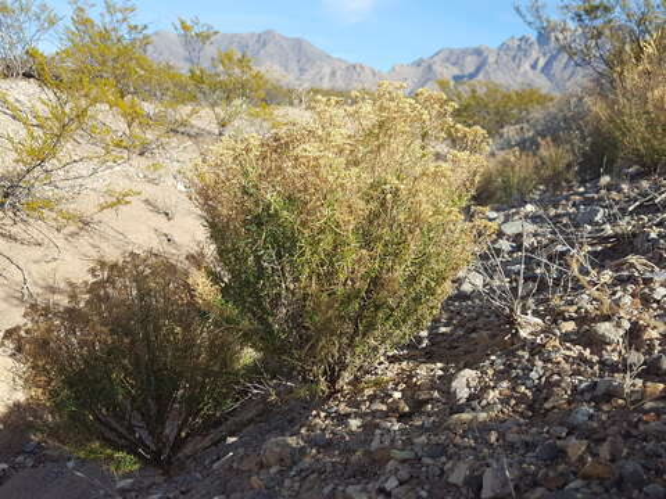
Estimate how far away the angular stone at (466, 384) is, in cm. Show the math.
Edge pixels: (464, 368), (464, 402)
True span ~ 20.7 cm
Span in pixels = 402 - 368 = 34 px
Focal length ~ 510 px
Depth = focal length * true span / span in pixels = 510 * 20.7 / 34 = 310.5 cm
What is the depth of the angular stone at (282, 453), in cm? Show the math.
Edge pixels: (261, 447), (303, 447)
True span ~ 25.2 cm
Span in pixels = 303 - 261 = 42 px
Depth = focal length * true span / span in pixels = 510 * 25.2 / 42 = 306.0 cm
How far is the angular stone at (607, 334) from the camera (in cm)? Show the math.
Edge pixels: (591, 332), (624, 332)
True span ~ 19.7 cm
Span in pixels = 624 - 591 = 33 px
Depth = focal length * true span / span in pixels = 510 * 19.7 / 33 = 304.5 cm
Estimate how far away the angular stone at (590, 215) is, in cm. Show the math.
Edge pixels: (575, 218), (604, 213)
True span ~ 33.7 cm
Span in pixels = sqrt((604 - 575)**2 + (218 - 213)**2) = 29 px
Depth = focal length * true span / span in pixels = 510 * 33.7 / 29 = 592.7 cm
